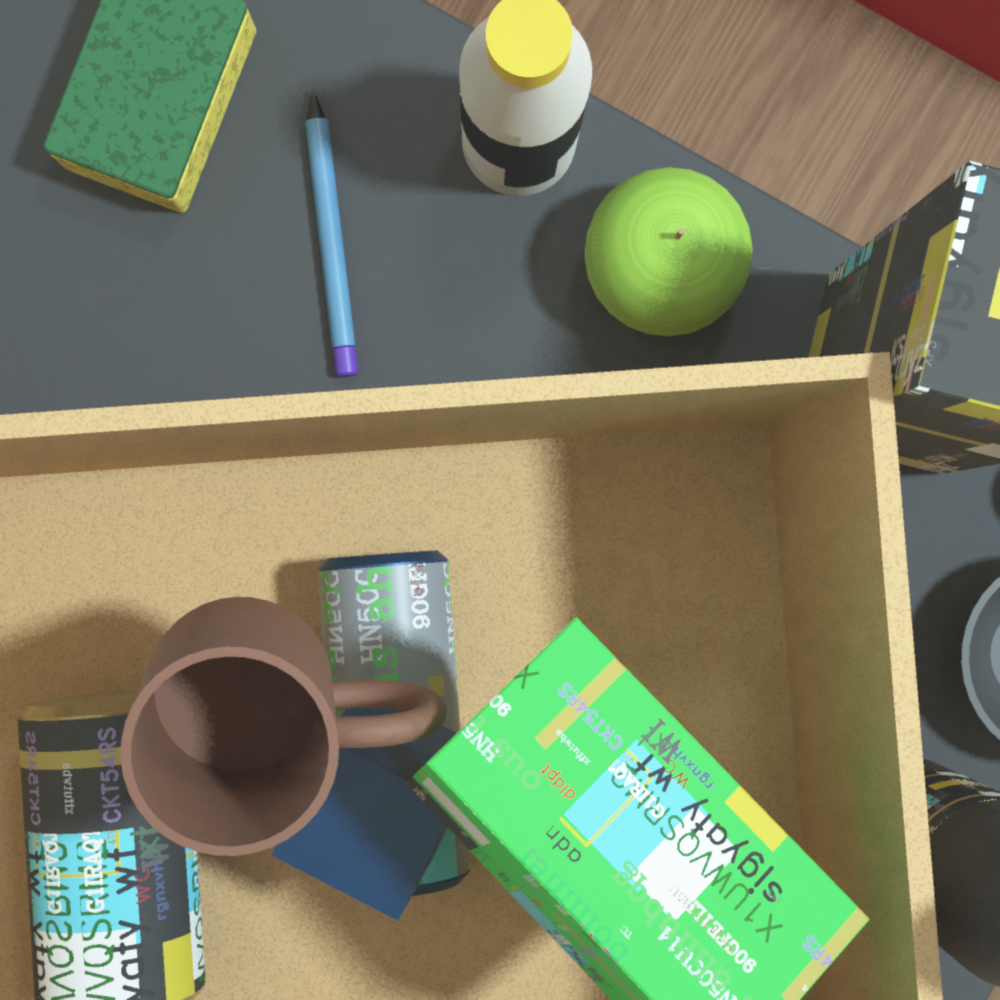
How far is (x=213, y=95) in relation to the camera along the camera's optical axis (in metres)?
0.631

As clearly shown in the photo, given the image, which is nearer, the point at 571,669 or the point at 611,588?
the point at 571,669

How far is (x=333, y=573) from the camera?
60.5 cm

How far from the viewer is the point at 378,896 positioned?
1.798 ft

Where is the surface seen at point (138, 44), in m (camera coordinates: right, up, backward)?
(-0.148, 0.187, -0.627)

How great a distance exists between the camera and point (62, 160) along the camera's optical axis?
63.5 cm

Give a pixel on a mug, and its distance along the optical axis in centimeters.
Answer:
(251, 727), 54.5 centimeters

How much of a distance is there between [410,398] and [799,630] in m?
0.220

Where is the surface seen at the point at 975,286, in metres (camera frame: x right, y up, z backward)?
(0.146, 0.065, -0.469)

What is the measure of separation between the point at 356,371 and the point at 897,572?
10.23 inches

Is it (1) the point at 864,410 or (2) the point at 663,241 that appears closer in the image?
(1) the point at 864,410

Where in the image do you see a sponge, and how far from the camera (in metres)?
(151, 94), 0.627 metres

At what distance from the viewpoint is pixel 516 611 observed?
0.651m

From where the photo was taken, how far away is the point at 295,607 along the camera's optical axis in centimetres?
65.0

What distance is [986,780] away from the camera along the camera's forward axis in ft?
2.147

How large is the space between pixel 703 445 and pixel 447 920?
0.229 meters

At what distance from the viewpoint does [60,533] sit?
650 mm

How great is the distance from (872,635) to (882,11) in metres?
0.905

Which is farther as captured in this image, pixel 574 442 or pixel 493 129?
pixel 574 442
